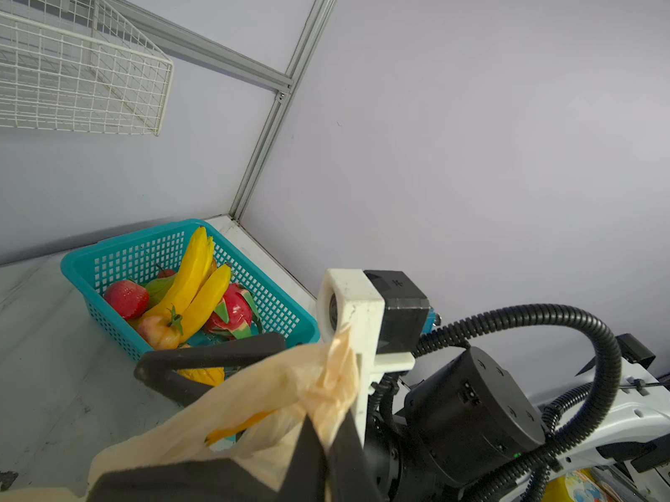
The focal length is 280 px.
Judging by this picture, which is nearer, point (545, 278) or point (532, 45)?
point (532, 45)

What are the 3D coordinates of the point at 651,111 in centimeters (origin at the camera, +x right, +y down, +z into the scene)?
(53.3, -22.1, 48.1)

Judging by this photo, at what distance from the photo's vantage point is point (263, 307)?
1.945 ft

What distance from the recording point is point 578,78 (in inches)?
19.99

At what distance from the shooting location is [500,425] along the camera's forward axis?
157 mm

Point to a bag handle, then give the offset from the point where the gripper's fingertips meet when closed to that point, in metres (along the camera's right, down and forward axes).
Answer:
[328, 391], offset (0.000, -0.012, -0.013)

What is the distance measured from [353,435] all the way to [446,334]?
8.7 cm

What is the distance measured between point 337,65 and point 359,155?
0.20 m

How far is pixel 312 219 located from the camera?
79.9 centimetres

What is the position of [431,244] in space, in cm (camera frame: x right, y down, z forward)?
(23.2, -1.4, 68.5)

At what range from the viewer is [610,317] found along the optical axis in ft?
1.90

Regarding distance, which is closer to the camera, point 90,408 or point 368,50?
point 90,408

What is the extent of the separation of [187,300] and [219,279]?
5.6 cm

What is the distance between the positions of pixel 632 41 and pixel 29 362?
101.5cm

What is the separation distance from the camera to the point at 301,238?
0.83 m

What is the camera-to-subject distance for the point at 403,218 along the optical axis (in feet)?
2.29

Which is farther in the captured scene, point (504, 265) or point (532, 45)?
point (504, 265)

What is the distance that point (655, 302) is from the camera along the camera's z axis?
1.782 feet
